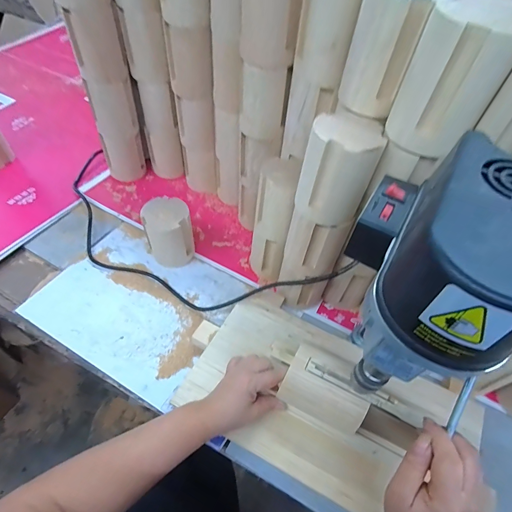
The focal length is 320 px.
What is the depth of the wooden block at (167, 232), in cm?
55.7
